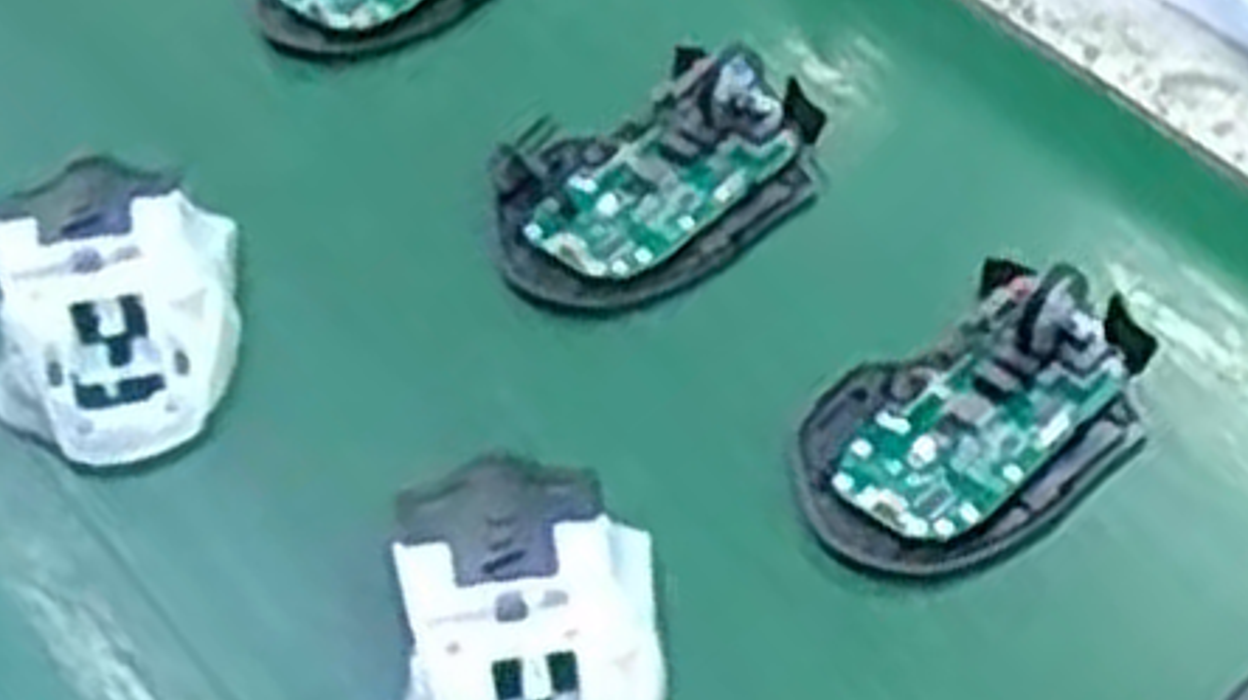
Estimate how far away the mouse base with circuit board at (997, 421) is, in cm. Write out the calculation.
Endpoints: (821, 545), (1128, 305)
True size ≈ 10.8 cm
Apparent size = √((1128 − 821)² + (545 − 305)²) = 390 px
Focal length ≈ 2110 px
Depth = focal length × true size / apparent size = 2110 × 10.8 / 390 = 58.4 cm
